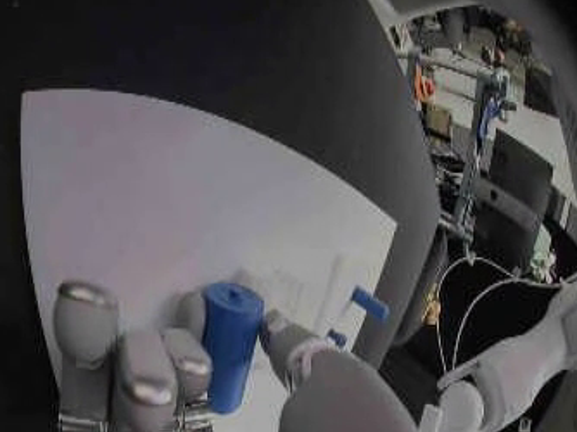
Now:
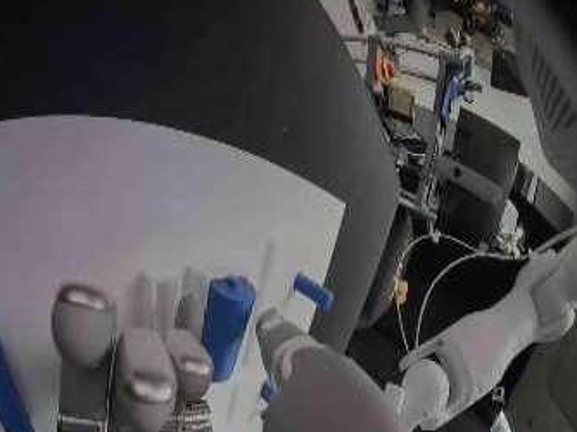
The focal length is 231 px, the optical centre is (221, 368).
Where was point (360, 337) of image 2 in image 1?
[392, 356]
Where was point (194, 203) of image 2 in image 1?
[283, 208]
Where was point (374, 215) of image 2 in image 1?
[418, 233]
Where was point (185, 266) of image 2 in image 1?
[270, 267]
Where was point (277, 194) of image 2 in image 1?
[345, 208]
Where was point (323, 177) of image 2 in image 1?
[381, 195]
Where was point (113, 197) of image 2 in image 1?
[219, 191]
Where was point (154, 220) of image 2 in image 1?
[251, 219]
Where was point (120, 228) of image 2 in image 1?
[222, 221]
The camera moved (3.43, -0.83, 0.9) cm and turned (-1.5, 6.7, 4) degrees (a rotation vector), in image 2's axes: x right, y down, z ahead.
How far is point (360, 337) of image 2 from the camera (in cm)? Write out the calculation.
Match in image 1: (392, 356)
Lens distortion: too large to triangulate
Depth by eye ≈ 217.1 cm
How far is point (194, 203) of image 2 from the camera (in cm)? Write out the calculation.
Match in image 1: (283, 208)
Lens distortion: too large to triangulate
Depth by eye ≈ 12.5 cm
